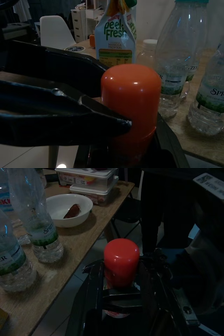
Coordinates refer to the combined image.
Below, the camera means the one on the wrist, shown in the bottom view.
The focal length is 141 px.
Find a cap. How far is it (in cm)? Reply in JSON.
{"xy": [121, 258], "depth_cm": 9.8}
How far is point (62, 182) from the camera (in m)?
0.537
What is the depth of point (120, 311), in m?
0.120
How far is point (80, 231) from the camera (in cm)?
41.5
